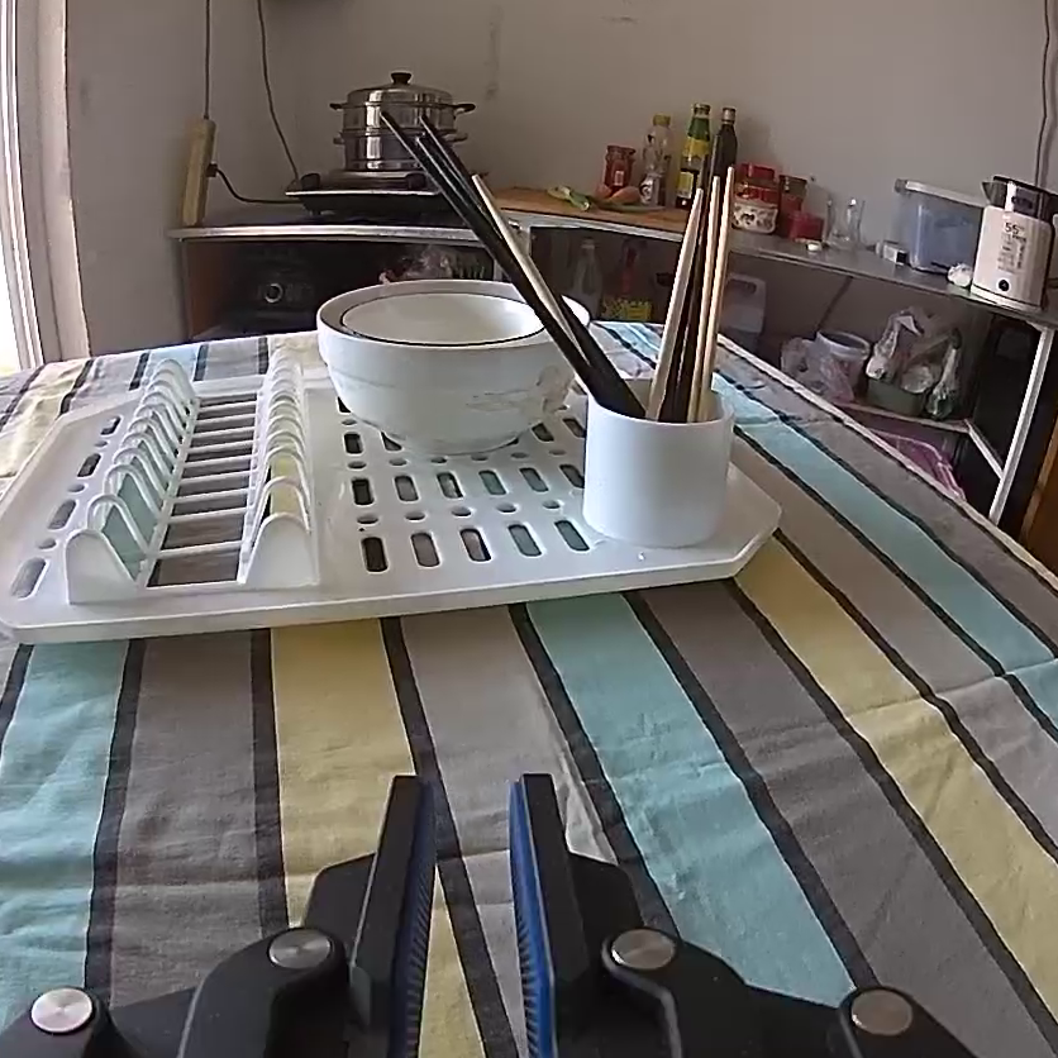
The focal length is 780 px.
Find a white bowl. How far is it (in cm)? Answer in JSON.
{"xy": [457, 365], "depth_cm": 36.9}
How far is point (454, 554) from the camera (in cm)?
34.1
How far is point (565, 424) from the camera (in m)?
0.483
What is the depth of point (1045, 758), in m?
0.252
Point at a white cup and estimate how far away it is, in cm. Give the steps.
Location: (653, 480)
Endpoints: (585, 467), (727, 474)
Size in pixels = sqrt((727 - 585)^2 + (474 - 467)^2) = 142 px
Real size ≈ 6.5 cm
Depth = focal length * real size / size in pixels = 780 * 6.5 / 142 = 35.7 cm
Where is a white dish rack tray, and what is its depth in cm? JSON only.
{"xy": [175, 508], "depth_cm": 37.9}
